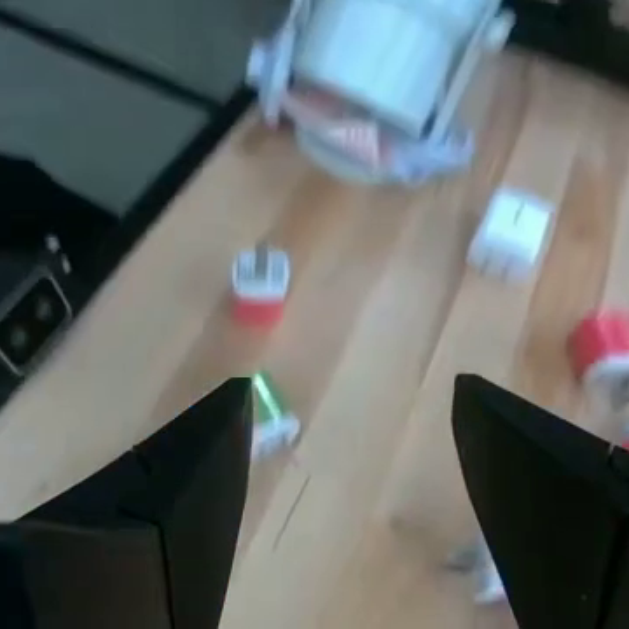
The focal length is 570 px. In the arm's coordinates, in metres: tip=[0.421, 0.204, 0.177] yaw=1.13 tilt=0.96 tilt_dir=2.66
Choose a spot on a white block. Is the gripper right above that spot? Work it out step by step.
White block: at (507, 247)
Where the gripper would land: (310, 573)
Gap right in the image ≈ 0.118 m
Gap up in the image ≈ 0.181 m
Image right, in the arm's axes = (cos(yaw), sin(yaw)) = (cos(1.13), sin(1.13)) = (0.427, 0.904)
Image up, in the arm's axes = (-sin(yaw), cos(yaw)) = (-0.904, 0.427)
Move = gap right * image right + gap up * image up = 0.118 * (0.427, 0.904) + 0.181 * (-0.904, 0.427) = (-0.113, 0.184) m
Goal = tip + move = (0.421, 0.204) + (-0.113, 0.184) = (0.308, 0.388) m
Distance to move = sqrt((-0.113)^2 + 0.184^2) = 0.216 m
Lined up (within 0.02 m)? 0.216 >= 0.02, so no
